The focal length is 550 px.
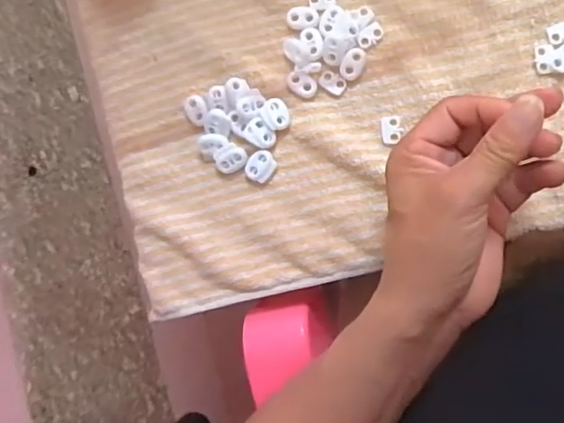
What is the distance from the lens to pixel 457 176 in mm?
260

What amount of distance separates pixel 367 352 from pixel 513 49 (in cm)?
21.4

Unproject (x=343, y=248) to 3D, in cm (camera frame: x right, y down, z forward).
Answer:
(4.2, 2.5, 36.9)

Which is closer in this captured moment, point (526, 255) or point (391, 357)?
point (391, 357)

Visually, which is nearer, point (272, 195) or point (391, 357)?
point (391, 357)

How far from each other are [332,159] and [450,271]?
0.13 meters

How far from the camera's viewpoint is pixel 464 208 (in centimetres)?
26.0

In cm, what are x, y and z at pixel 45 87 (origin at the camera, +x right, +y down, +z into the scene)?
(-42.6, -22.7, 102.4)

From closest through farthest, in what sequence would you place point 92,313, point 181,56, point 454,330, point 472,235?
point 472,235 < point 454,330 < point 181,56 < point 92,313

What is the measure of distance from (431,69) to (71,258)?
0.81 m

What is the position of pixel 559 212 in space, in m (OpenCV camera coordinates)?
(0.177, 0.001, 0.337)

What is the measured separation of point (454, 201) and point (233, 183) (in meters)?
0.17

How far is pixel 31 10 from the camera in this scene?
1.03 meters

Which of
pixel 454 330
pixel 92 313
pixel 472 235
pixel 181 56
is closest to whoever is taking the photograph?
pixel 472 235

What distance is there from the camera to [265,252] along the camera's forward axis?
0.38m

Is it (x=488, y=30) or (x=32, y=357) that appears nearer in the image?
(x=488, y=30)

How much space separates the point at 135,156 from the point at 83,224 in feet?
2.06

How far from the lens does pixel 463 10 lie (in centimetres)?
34.8

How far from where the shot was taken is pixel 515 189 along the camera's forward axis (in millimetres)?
306

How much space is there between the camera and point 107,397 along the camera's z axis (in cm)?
95.4

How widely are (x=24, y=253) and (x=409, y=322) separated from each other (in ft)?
2.87

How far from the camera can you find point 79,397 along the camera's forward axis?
970 mm

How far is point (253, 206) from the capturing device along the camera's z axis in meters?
0.39
